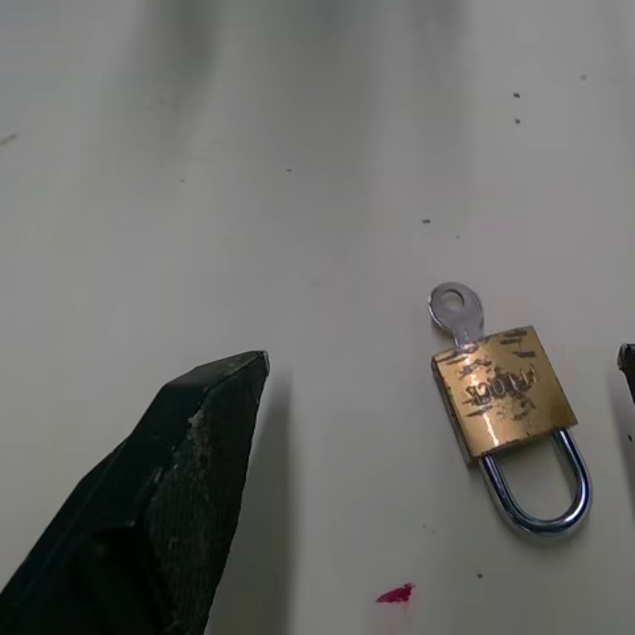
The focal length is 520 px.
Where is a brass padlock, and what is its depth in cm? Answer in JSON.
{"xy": [498, 382], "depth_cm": 10.5}
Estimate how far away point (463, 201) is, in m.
0.139
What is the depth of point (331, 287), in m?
0.124
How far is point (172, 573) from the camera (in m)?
0.062
